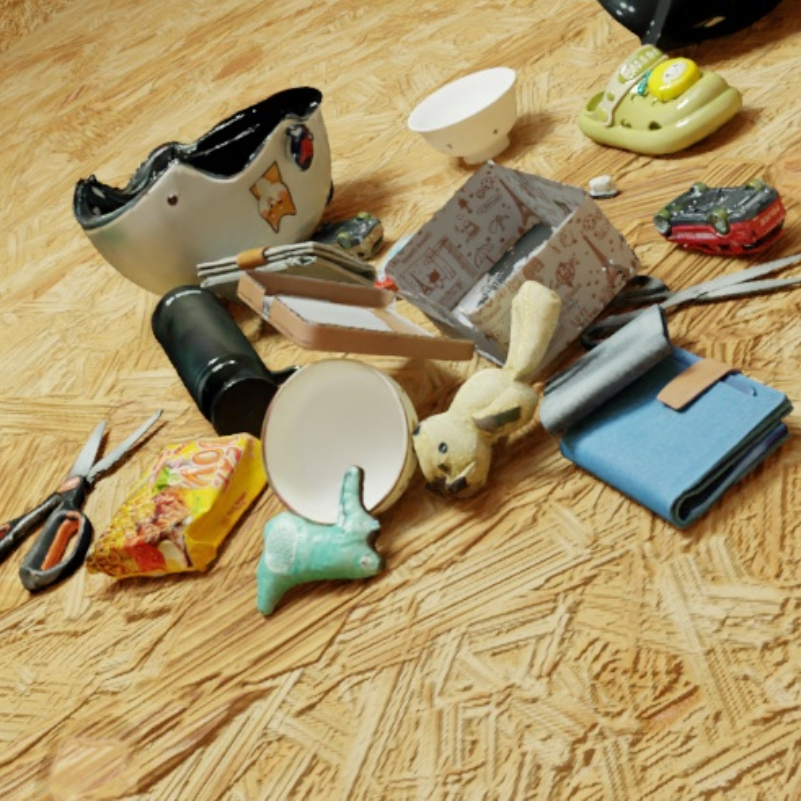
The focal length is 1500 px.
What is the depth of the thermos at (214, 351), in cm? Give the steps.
Opposite edges: (154, 309), (266, 412)
Physical size across the line of sight ≈ 13.0 cm
Size in the image = √((266 - 154)² + (412 - 309)²) = 152 px
Distance from the camera = focal length · physical size / size in the image = 1500 · 13.0 / 152 = 128.3 cm
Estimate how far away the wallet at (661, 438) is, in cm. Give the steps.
Opposite edges: (559, 447), (791, 407)
Physical size across the line of sight ≈ 14.5 cm
Size in the image = √((791 - 559)² + (447 - 407)²) = 235 px
Distance from the camera = focal length · physical size / size in the image = 1500 · 14.5 / 235 = 92.6 cm
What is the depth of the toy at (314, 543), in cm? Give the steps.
Opposite edges: (255, 573), (379, 525)
Physical size across the line of sight ≈ 8.6 cm
Size in the image = √((379 - 255)² + (573 - 525)²) = 133 px
Distance from the camera = focal length · physical size / size in the image = 1500 · 8.6 / 133 = 97.0 cm
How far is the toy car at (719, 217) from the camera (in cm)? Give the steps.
Opposite edges: (653, 220), (786, 211)
Physical size across the line of sight ≈ 10.0 cm
Size in the image = √((786 - 653)² + (220 - 211)²) = 133 px
Distance from the camera = focal length · physical size / size in the image = 1500 · 10.0 / 133 = 112.8 cm
